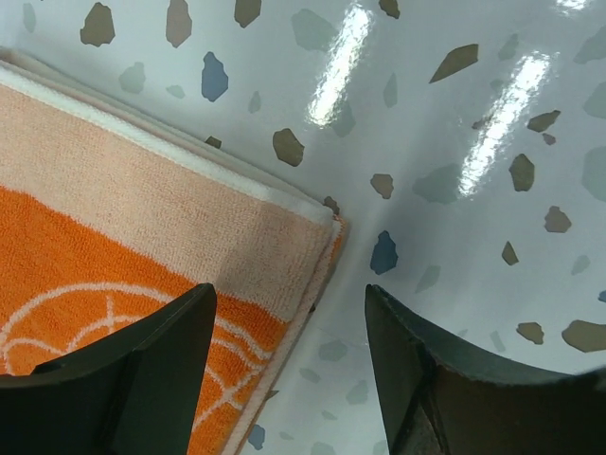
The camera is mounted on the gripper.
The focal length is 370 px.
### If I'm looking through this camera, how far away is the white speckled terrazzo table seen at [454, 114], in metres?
0.135

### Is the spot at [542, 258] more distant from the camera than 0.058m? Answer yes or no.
Yes.

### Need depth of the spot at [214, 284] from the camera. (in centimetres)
15.7

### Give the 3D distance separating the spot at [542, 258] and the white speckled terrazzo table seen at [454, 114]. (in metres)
0.066

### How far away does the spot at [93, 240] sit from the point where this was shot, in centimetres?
16.4

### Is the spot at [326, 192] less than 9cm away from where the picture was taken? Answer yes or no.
No.

